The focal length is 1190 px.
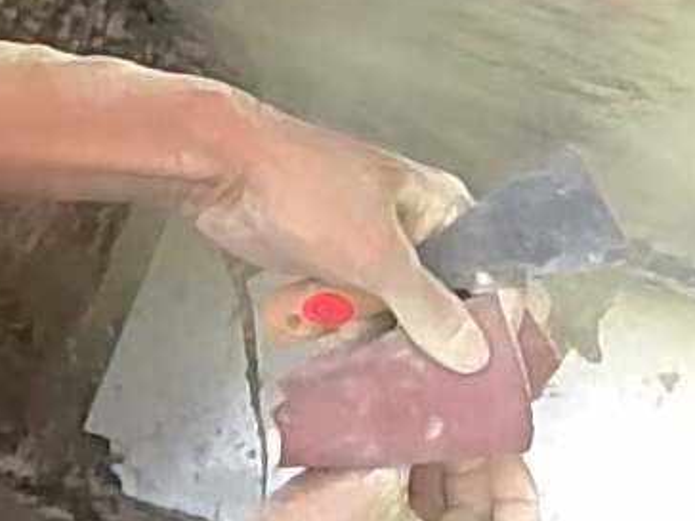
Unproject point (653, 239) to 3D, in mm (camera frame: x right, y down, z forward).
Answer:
(227, -16, 861)

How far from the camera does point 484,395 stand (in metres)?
0.445

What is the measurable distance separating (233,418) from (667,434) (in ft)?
1.102

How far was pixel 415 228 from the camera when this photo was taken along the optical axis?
45.1 cm

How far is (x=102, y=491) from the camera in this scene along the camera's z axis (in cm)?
91.6

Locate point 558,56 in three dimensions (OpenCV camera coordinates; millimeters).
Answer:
(125, -121, 696)

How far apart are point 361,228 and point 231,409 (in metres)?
0.508

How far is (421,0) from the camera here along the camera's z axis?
0.705 meters

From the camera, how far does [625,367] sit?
3.032 ft

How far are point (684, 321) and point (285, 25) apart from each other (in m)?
0.397

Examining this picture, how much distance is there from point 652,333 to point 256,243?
55.3 centimetres

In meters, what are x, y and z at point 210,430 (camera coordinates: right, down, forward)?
(-0.102, 0.128, 0.908)

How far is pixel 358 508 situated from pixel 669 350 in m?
0.560

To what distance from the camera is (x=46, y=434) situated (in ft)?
3.003

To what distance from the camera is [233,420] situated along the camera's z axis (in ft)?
2.984

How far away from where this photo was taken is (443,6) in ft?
2.298

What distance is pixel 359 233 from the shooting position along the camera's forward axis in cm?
42.6
